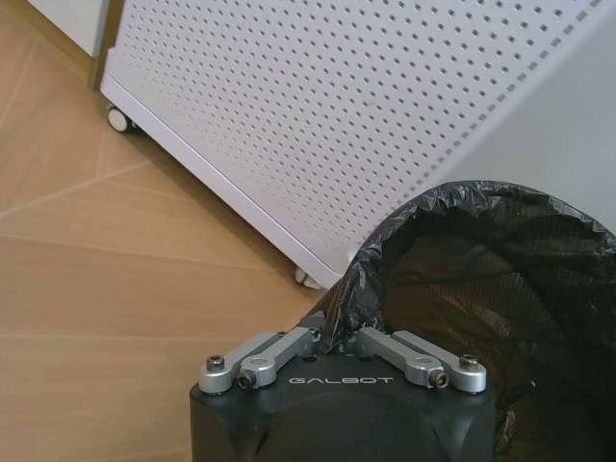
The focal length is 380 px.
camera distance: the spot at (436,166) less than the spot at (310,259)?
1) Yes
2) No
1) Yes
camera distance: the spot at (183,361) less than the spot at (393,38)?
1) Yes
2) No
2) No
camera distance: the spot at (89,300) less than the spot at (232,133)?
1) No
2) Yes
2) Yes
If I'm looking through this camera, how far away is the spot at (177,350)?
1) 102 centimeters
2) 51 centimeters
2) 51 centimeters
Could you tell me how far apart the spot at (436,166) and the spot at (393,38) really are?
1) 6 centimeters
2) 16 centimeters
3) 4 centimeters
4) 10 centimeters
2) 16 centimeters
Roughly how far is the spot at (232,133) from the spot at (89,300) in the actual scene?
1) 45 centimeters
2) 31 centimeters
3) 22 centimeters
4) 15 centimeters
2) 31 centimeters
